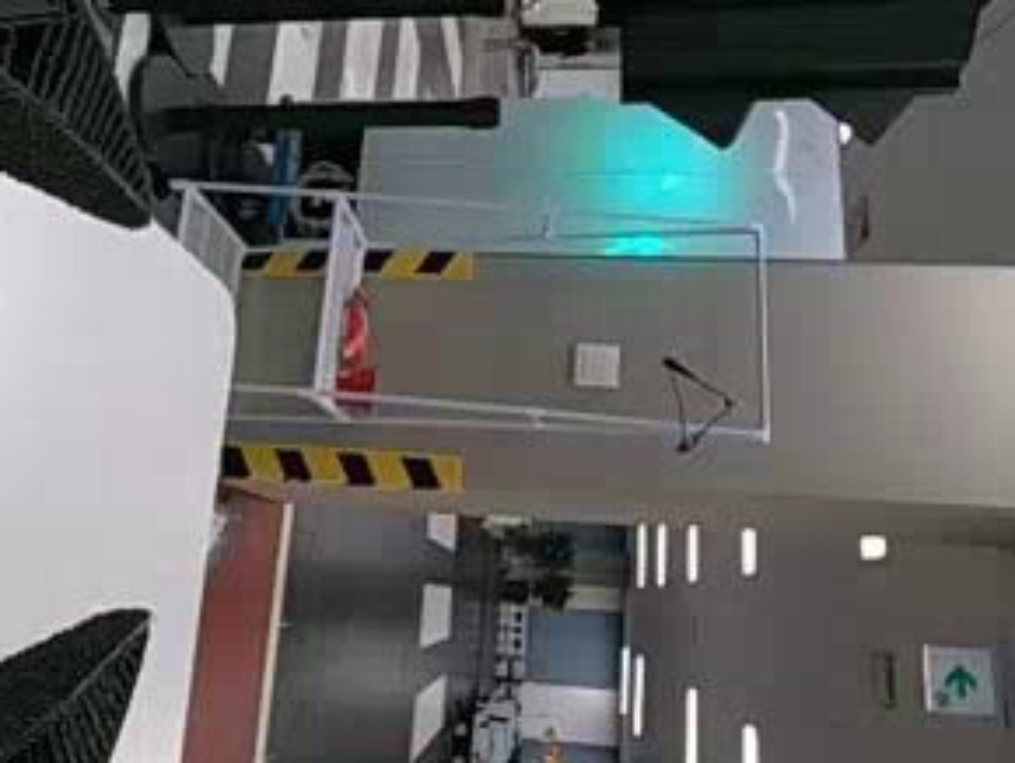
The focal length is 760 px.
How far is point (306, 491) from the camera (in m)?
2.479
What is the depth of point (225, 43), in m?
2.319
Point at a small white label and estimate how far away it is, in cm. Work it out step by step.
Location: (960, 666)
Opposite edges: (962, 649), (962, 715)
Apparent span = 715 − 649 = 66 px
Actual span ≈ 22.9 cm
Distance from the camera = focal length × actual span / apparent span = 760 × 22.9 / 66 = 263.7 cm
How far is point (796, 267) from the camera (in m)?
2.164
